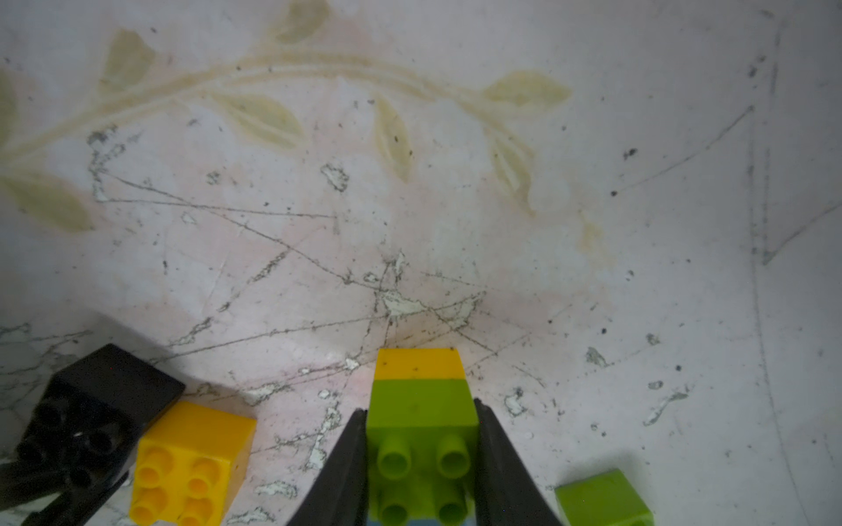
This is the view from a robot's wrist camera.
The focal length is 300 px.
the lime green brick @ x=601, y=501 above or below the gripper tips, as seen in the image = below
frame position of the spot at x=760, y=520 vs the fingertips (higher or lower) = lower
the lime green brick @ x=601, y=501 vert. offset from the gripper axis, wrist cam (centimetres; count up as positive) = -5.5
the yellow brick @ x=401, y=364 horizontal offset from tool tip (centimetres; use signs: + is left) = 0.6
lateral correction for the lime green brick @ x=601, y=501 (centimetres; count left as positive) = -7.8
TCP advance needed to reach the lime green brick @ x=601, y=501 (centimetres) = 0.8
